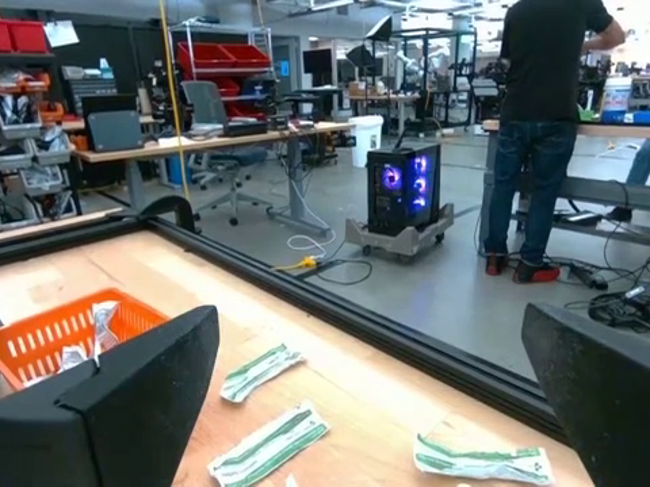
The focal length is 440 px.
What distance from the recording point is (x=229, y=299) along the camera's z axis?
0.51m

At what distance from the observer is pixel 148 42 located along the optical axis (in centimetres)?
357.1

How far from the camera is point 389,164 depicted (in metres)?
2.29

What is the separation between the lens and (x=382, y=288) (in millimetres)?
2047

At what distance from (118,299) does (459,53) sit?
4.52m

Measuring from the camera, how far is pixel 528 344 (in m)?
0.10

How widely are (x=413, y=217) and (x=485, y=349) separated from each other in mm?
964

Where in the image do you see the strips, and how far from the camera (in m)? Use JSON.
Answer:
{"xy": [271, 444], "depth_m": 0.299}

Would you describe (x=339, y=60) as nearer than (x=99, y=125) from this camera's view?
No

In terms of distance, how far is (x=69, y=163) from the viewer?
2.02m

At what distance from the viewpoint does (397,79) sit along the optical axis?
424.1 centimetres

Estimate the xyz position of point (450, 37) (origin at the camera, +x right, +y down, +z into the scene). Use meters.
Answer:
(1.205, -1.985, 4.199)

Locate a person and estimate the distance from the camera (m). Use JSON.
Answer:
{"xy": [549, 122], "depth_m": 1.704}

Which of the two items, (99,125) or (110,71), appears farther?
(110,71)

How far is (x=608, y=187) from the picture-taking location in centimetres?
176.8

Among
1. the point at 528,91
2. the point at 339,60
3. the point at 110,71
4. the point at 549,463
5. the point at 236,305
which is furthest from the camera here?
the point at 339,60

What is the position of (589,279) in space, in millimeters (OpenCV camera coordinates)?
(1186, 161, 1948)

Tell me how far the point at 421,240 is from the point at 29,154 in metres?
1.86

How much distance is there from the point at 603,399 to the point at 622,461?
0.01 meters
